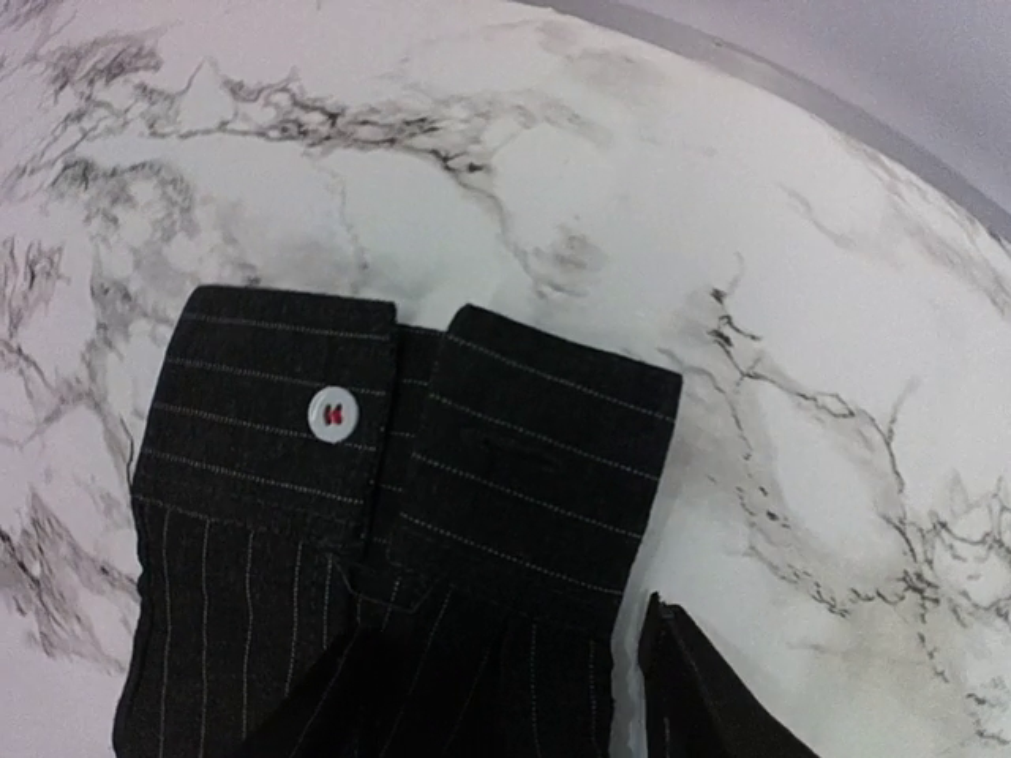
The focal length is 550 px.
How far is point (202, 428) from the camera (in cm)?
11.1
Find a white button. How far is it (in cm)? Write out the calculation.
Position in the image: (335, 406)
Endpoints: (333, 387), (333, 442)
Size in pixels = 442 − 387 = 55 px
Real size ≈ 1.1 cm
Distance = focal length × real size / size in pixels = 550 × 1.1 / 55 = 11.0 cm
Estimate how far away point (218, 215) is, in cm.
13.2
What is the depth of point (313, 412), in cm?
10.9
